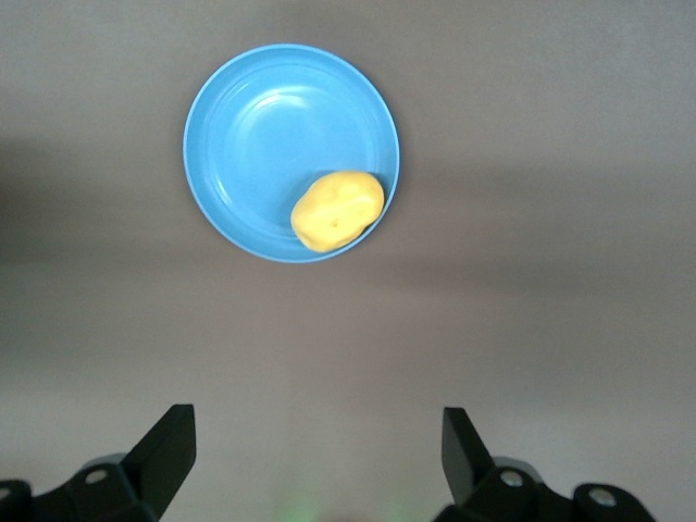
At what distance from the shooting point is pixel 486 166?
0.415 metres

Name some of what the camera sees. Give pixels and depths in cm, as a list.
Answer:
- light-blue plate (262,141): 40.1 cm
- yellow-orange potato (337,210): 38.0 cm

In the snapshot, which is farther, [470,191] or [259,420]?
[259,420]

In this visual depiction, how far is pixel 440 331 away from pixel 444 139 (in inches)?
8.44

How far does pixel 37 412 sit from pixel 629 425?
0.759 meters

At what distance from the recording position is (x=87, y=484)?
102mm

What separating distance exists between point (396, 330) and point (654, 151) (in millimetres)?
318

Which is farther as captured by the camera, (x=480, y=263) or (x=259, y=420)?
(x=259, y=420)

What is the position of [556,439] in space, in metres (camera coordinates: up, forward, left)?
(-0.234, 0.551, -0.271)

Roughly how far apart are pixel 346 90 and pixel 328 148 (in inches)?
2.15

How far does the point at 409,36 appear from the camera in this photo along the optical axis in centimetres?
37.1

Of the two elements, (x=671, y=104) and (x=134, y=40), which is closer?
(x=134, y=40)

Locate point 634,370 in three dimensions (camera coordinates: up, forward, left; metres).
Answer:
(-0.132, 0.510, -0.347)

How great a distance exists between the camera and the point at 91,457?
1.824ft

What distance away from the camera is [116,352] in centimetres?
49.4

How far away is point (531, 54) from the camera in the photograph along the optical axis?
1.238 feet

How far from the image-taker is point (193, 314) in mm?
476

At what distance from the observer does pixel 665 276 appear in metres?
0.462
